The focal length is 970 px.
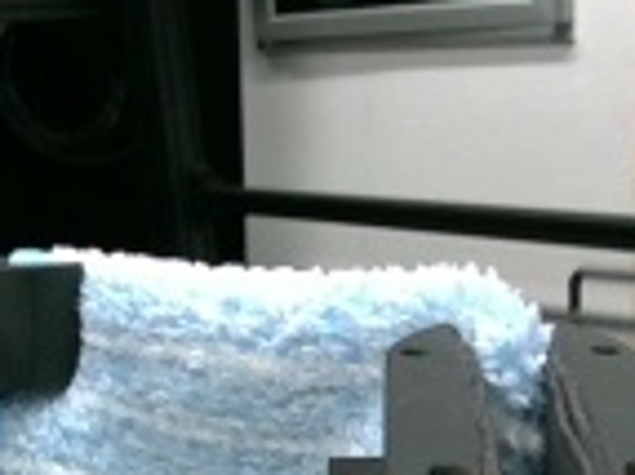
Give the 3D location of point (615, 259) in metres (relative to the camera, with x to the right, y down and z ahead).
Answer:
(0.478, 0.036, 1.515)

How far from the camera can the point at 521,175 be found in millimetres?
1581

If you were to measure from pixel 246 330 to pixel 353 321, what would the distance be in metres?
0.024

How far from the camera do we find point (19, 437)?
18.5cm

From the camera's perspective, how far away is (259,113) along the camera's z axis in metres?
1.933

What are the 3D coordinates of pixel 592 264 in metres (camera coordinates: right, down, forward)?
(0.449, 0.043, 1.537)

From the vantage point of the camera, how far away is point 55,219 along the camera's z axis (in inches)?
66.96

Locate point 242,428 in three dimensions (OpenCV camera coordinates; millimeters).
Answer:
(-12, 31, 156)

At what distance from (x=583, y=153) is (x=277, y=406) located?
142.9cm

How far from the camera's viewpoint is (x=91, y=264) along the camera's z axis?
188 millimetres

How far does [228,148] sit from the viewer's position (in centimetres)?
168.8

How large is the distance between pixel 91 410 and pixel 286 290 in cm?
4.9

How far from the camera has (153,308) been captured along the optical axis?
173mm

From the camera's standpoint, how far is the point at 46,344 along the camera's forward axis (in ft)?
0.598

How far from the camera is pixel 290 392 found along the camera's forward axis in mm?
147

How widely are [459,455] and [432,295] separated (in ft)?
0.169
